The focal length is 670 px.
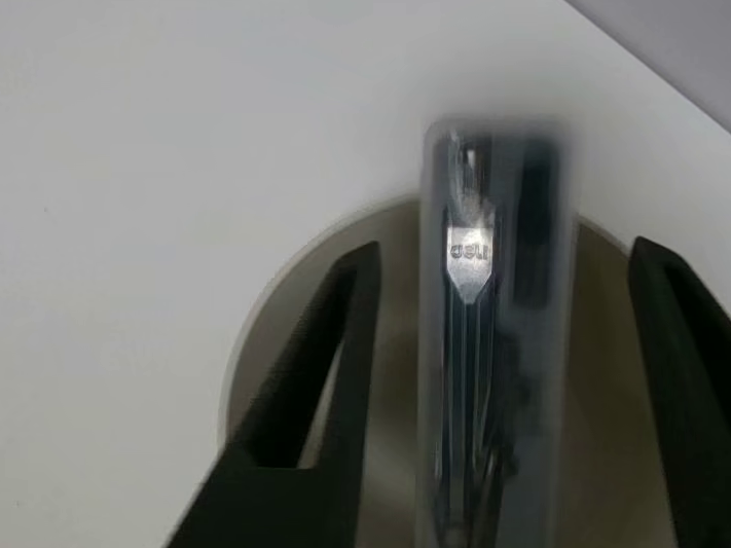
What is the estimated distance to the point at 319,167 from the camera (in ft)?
0.904

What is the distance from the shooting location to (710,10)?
239 millimetres

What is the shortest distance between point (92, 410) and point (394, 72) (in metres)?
0.180

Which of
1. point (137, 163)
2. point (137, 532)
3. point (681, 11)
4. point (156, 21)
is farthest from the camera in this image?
point (156, 21)

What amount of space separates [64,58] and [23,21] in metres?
0.031

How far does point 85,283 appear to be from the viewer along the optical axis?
25.9cm

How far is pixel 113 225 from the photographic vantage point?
0.885ft

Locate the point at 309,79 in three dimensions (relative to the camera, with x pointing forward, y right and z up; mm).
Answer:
(295, -23, 83)

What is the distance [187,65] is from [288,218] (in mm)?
90

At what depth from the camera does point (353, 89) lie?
0.291 m

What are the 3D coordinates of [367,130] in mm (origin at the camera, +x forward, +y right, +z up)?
(282, 2, 60)

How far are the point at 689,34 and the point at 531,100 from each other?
67 millimetres

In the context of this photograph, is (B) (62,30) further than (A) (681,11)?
Yes

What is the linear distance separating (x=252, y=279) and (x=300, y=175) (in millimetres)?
48

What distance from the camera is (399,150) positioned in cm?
27.6

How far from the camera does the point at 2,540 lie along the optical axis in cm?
22.2

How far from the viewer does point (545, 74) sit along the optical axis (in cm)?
28.5

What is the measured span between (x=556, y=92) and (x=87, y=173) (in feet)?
0.638

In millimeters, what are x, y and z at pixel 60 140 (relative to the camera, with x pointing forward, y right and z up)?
(289, -122, 54)

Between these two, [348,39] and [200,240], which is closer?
[200,240]

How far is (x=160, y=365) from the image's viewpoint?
0.244 m

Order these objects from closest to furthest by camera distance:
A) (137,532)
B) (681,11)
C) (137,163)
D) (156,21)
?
(137,532)
(681,11)
(137,163)
(156,21)
